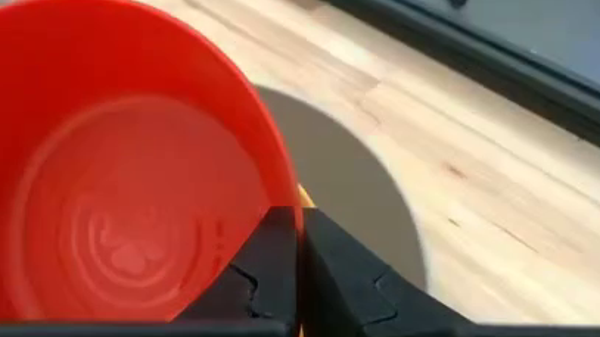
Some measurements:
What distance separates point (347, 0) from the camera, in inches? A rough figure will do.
The camera is 13 inches from point (347, 0).

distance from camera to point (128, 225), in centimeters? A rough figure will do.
Depth: 14 centimeters.

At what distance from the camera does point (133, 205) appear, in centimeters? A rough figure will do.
About 14 centimeters from the camera.

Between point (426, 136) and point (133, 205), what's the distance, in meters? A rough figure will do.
The distance is about 0.17 meters.

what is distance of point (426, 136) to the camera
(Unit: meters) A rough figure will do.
The depth is 0.26 meters.

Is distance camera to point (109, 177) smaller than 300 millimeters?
Yep

